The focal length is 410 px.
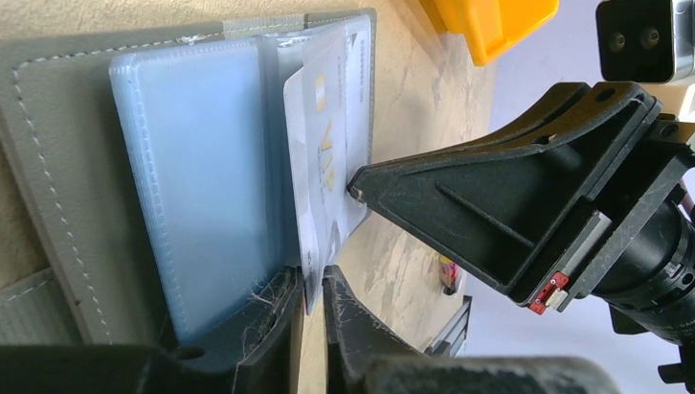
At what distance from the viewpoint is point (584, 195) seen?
17.0 cm

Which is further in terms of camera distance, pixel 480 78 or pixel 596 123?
pixel 480 78

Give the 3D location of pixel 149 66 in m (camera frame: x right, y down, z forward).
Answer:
(-0.036, -0.024, 0.074)

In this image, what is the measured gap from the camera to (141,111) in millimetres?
74

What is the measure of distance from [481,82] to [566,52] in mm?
210

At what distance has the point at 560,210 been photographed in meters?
0.171

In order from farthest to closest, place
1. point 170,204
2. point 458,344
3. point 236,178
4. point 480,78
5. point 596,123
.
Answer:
point 458,344, point 480,78, point 596,123, point 236,178, point 170,204

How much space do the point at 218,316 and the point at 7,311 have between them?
0.045 m

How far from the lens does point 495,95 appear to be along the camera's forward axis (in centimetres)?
67.3

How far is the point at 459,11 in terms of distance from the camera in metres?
0.249

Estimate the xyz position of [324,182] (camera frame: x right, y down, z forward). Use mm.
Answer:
(-9, -5, 150)

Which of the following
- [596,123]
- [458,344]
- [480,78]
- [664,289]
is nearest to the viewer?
[596,123]

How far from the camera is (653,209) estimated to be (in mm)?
165

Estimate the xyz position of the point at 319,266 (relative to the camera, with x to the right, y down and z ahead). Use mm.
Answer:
(-11, 27, 158)

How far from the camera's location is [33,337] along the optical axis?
7.7cm

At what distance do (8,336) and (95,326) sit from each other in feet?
0.046

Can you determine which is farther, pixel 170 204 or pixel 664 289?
pixel 664 289

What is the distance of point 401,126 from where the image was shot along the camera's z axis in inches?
10.48

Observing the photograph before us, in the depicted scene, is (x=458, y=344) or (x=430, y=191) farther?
(x=458, y=344)

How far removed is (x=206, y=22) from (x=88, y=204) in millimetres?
59

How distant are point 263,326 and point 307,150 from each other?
0.205 ft

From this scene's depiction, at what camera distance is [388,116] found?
0.242m

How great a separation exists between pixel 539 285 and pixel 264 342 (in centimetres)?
13.1
